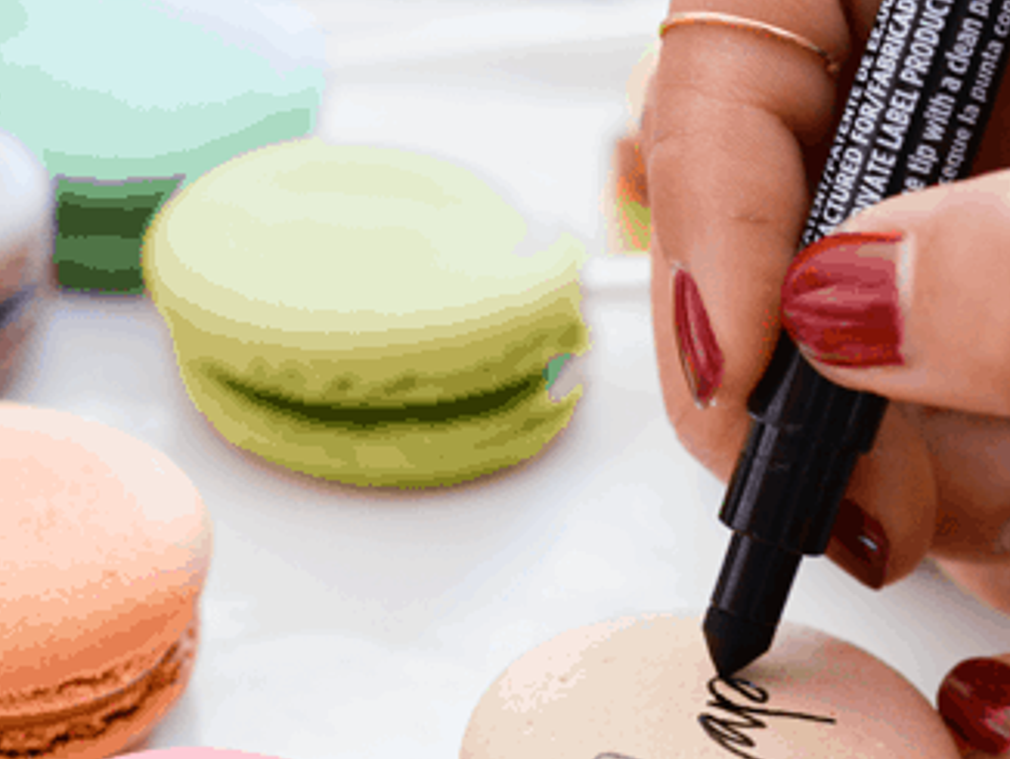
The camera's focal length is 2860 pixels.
- Quick one: point column 320, row 292 nearer the lens than point column 996, row 252? Reply YES or NO.
- NO
- What is the depth value of the green macaron at column 367, row 314?
- roughly 29.8 cm
- Please report the distance between the lens and point column 196, row 692.
- roughly 27.7 cm
- How far off is point column 522, row 450 from whoever took this picture?
- roughly 31.0 cm
- For the log: distance between point column 522, row 450 and the green macaron at column 367, row 314?
- roughly 2.4 cm
